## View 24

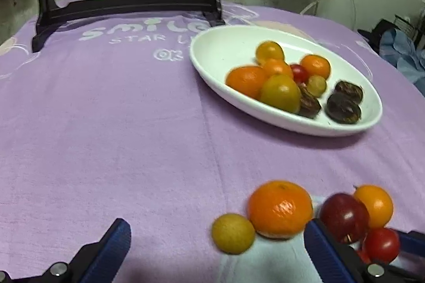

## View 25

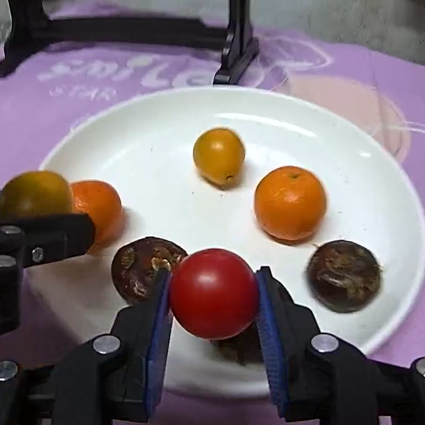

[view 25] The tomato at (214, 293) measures 2.7 cm across.
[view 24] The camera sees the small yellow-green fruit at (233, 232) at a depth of 13.3 cm.
